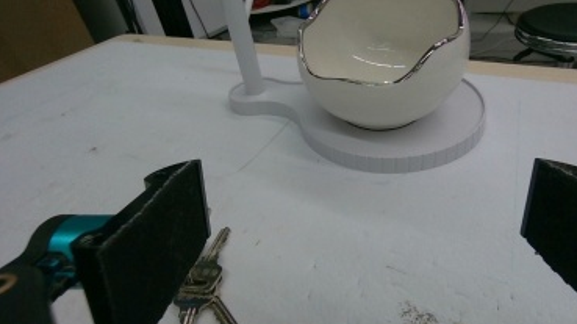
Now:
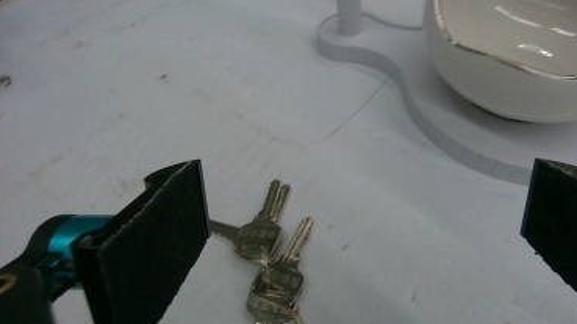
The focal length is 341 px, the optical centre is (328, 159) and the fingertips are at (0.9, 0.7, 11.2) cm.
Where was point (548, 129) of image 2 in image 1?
[405, 129]
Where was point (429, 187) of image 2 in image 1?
[324, 188]
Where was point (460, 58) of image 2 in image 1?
[322, 86]
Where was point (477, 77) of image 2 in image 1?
[337, 97]
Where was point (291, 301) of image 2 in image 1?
[211, 286]
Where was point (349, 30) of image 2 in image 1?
[253, 91]
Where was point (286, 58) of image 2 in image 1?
[204, 119]
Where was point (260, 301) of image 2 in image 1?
[184, 293]
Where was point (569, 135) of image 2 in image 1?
[421, 130]
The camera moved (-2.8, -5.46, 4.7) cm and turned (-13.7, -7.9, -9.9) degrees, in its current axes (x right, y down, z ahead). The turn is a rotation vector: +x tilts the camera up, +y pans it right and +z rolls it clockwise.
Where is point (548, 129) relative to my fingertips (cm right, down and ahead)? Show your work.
Same point in image 1: (405, 129)
Lens distortion: small
With the camera's turn undone = (405, 129) rotated by (13.7, 7.9, 9.9) degrees = (473, 60)
Shift in x = 473 - 548 = -75 px
Pixels from centre = 473 - 328 = 145 px
Depth = (focal length · move right - pixels from centre · move ahead) / shift = (341 · (-2.8) - 145 · 4.7) / (-75) = (-954.8 - 681.5) / (-75) = -1636.3 / (-75) = 21.8 cm
Right of the camera ≈ 14.2 cm
Down from the camera ≈ -1.9 cm
From the fingertips = (right, down, depth) - fingertips = (14.2, -1.9, 21.8) - (0.9, 0.7, 11.2) = (13.3, -2.6, 10.6) cm
Between the fingers? no
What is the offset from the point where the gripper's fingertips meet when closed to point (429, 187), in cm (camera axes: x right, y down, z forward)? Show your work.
Same point in image 1: (324, 188)
Lens distortion: small
With the camera's turn undone = (324, 188) rotated by (13.7, 7.9, 9.9) degrees = (374, 109)
Shift in y = 109 - 187 = -78 px
Pixels from centre = 109 - 159 = -50 px
Depth = (focal length · move down - pixels from centre · move ahead) / shift = (341 · (-5.46) - (-50) · 4.7) / (-78) = (-1861.86 - (-235)) / (-78) = -1626.86 / (-78) = 20.9 cm
Right of the camera = (x - centre x) · depth / focal length = (429 - 328) · 20.9 / 341 = 6.2 cm
Down from the camera = (y - centre y) · depth / focal length = (187 - 159) · 20.9 / 341 = 1.7 cm
From the fingertips = (right, down, depth) - fingertips = (6.2, 1.7, 20.9) - (0.9, 0.7, 11.2) = (5.3, 1.0, 9.7) cm
Between the fingers? no
